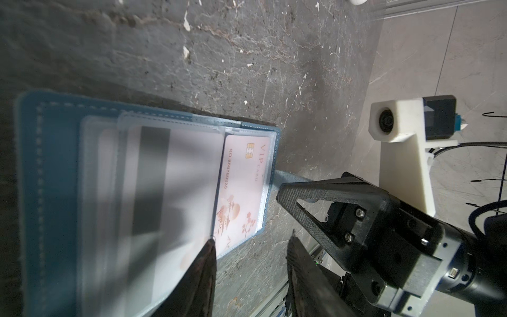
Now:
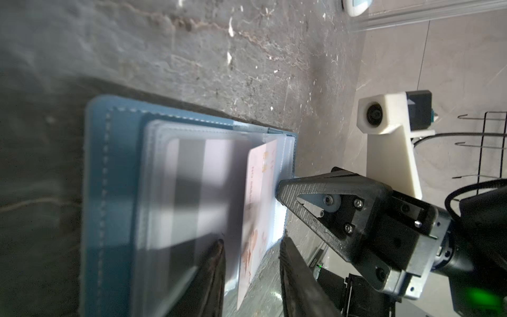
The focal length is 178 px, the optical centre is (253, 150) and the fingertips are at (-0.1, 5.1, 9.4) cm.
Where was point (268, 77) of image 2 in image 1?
[239, 70]
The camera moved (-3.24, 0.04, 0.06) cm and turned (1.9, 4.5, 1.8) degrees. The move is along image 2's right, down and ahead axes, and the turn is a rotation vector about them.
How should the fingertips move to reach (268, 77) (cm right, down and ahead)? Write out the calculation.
Match in image 1: (239, 70)
Lens distortion: small
Corrected for the turn = (239, 70) rotated by (-1.9, -4.5, -1.8) degrees = (223, 77)
Parallax in x = 223 - 268 = -45 px
Pixels from centre = 223 - 253 = -30 px
Depth = (focal length · move right - pixels from centre · move ahead) / parallax = (178 · (-3.24) - (-30) · 0.06) / (-45) = (-576.72 - (-1.8)) / (-45) = -574.92 / (-45) = 12.8 cm
Right of the camera ≈ 1.1 cm
Down from the camera ≈ -4.9 cm
From the fingertips = (right, down, depth) - fingertips = (1.1, -4.9, 12.8) - (-0.1, 5.1, 9.4) = (1.2, -10.0, 3.4) cm
Is that point where the fingertips would close? no
